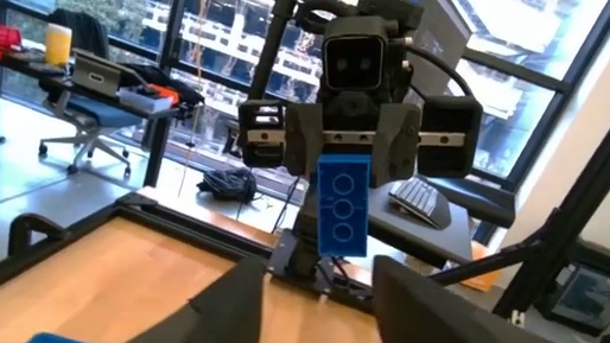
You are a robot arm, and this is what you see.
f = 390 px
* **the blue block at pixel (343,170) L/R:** right
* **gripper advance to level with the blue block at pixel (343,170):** 13.5 centimeters
